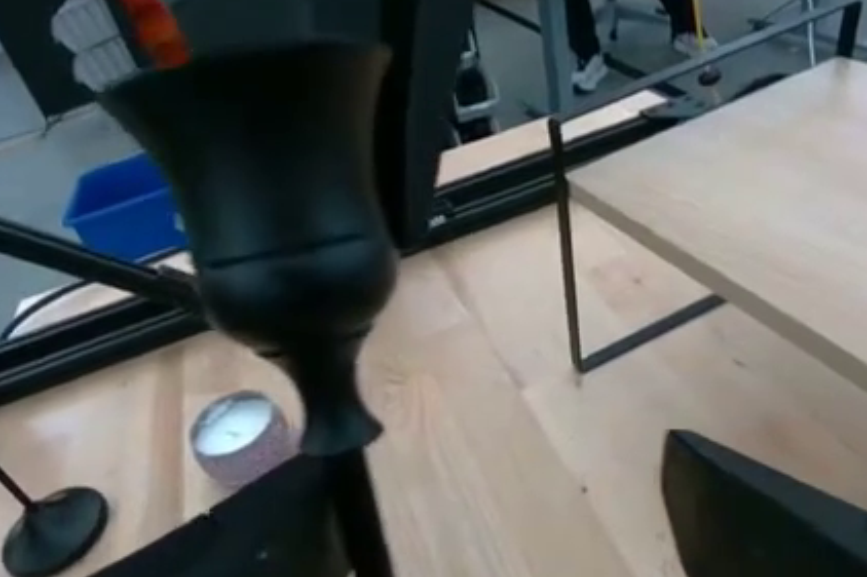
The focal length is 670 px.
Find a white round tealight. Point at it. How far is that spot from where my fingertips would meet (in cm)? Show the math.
Where the fingertips would meet: pixel (507, 453), depth ≈ 10.9 cm
White round tealight: pixel (241, 434), depth ≈ 42.7 cm
Forward = object depth − fingertip depth = 42.7 − 10.9 = 31.8 cm
Right of the fingertips ≈ -14.0 cm
Down from the fingertips ≈ 4.2 cm
Distance = √(forward² + right² + down²) = √(31.8² + (-14.0)² + 4.2²) = 35.0 cm
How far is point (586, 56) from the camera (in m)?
3.011
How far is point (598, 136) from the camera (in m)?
0.680
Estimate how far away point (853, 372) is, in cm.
22.5
